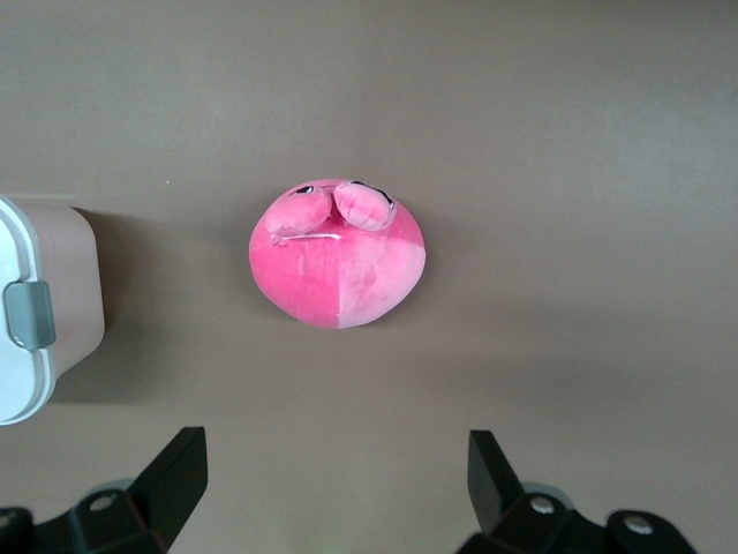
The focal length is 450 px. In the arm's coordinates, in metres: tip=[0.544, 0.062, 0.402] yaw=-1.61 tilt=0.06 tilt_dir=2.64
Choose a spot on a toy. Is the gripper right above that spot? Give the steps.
Toy: at (337, 266)
Where the gripper would land: (364, 296)
Error right in the picture ≈ -0.024 m
Error up in the picture ≈ 0.030 m
Picture right, in the arm's axes = (cos(yaw), sin(yaw)) = (cos(-1.61), sin(-1.61)) = (-0.039, -0.999)
Picture up, in the arm's axes = (-sin(yaw), cos(yaw)) = (0.999, -0.039)
Move = error right × picture right + error up × picture up = -0.024 × (-0.039, -0.999) + 0.030 × (0.999, -0.039) = (0.031, 0.023) m
New position = tip + move = (0.544, 0.062) + (0.031, 0.023) = (0.575, 0.085) m
Distance to move = √(0.031² + 0.023²) = 0.039 m
Lined up (within 0.02 m)? 0.039 ≥ 0.02, so no
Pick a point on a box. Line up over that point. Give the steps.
Box: at (46, 313)
Where the gripper would land: (364, 296)
Error right in the picture ≈ -0.298 m
Error up in the picture ≈ -0.011 m
Picture right, in the arm's axes = (cos(yaw), sin(yaw)) = (cos(-1.61), sin(-1.61)) = (-0.039, -0.999)
Picture up, in the arm's axes = (-sin(yaw), cos(yaw)) = (0.999, -0.039)
Move = error right × picture right + error up × picture up = -0.298 × (-0.039, -0.999) + (-0.011) × (0.999, -0.039) = (0.001, 0.298) m
New position = tip + move = (0.544, 0.062) + (0.001, 0.298) = (0.545, 0.360) m
Distance to move = √(0.001² + 0.298²) = 0.298 m
Lined up before the move (within 0.02 m)? 0.298 ≥ 0.02, so no
